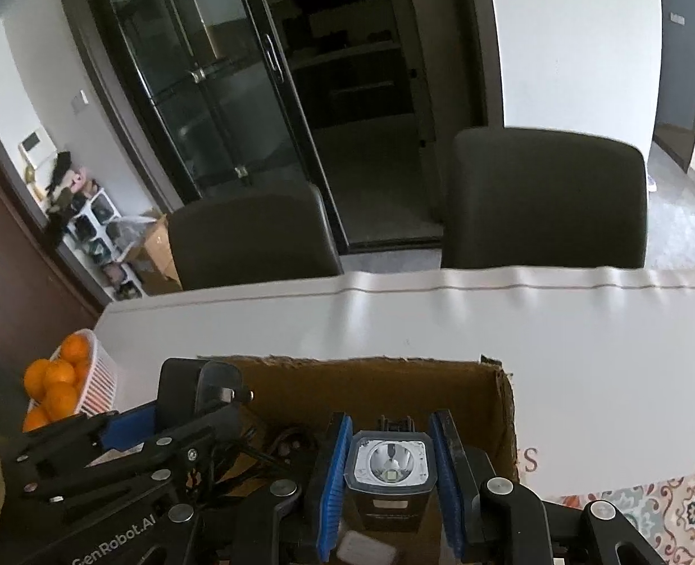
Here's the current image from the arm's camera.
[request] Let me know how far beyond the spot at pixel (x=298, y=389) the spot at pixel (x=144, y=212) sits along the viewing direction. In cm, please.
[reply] Roughly 133.5cm.
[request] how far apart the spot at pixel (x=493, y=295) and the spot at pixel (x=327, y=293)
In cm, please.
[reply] Roughly 22.6cm.
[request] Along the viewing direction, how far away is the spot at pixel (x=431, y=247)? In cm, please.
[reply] Roughly 159.2cm.
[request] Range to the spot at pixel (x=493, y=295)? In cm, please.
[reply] Roughly 40.4cm.
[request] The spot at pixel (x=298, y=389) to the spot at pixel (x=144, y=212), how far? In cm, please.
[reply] Roughly 176.0cm.
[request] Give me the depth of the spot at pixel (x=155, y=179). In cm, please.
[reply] Roughly 145.2cm.
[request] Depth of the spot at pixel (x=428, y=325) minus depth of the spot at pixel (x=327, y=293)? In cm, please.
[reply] Roughly -8.8cm.
